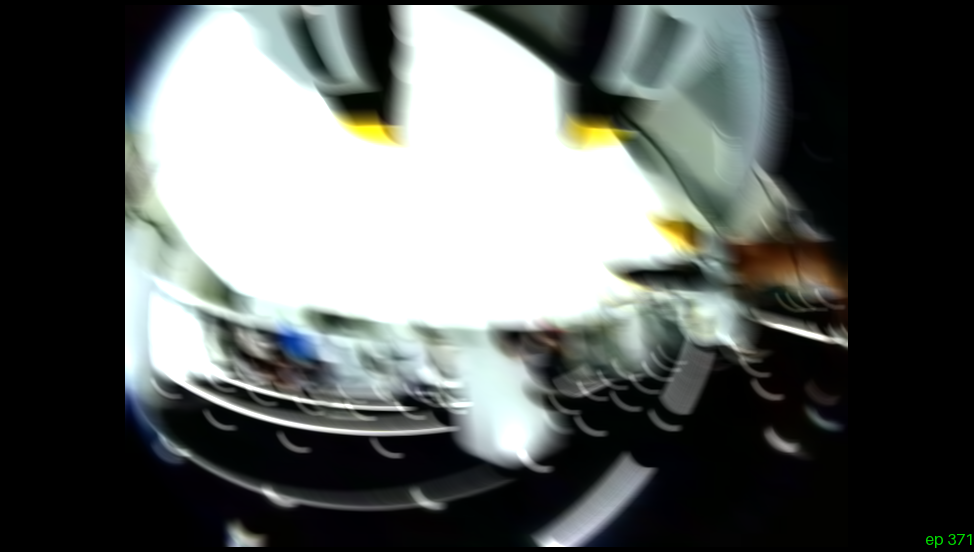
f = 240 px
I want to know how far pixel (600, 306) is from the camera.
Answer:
Approximately 1.32 m
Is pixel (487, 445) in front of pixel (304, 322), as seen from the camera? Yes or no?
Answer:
No
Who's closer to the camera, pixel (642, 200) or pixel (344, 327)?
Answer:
Pixel (642, 200)
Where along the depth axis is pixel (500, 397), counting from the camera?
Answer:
Approximately 2.60 m
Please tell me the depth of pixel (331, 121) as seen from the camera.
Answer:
Approximately 0.19 m
